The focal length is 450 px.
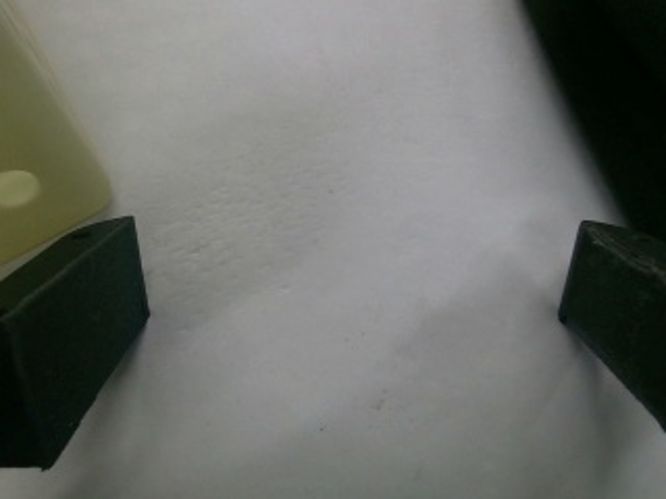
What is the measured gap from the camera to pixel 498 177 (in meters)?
0.114

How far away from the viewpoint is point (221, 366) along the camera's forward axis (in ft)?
0.304

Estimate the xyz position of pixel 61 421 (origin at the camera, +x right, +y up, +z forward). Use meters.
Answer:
(-0.040, -0.025, 0.065)

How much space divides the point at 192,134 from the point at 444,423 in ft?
0.298

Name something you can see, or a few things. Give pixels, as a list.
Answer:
- black gloves (656,115)

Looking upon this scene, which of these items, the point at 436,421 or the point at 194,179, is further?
the point at 194,179

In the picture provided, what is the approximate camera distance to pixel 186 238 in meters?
0.104

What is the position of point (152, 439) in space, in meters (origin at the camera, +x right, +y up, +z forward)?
(-0.035, -0.037, 0.087)

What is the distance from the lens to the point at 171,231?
0.343 feet

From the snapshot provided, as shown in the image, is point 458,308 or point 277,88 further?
point 277,88

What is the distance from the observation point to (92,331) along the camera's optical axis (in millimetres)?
73

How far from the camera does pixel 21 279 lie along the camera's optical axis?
0.214ft

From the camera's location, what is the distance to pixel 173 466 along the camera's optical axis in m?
0.085

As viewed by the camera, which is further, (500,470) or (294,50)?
(294,50)

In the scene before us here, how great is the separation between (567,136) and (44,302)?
0.123 meters

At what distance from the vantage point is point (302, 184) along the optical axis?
4.36 inches

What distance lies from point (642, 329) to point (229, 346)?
7.4 centimetres

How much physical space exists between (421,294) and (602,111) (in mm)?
64
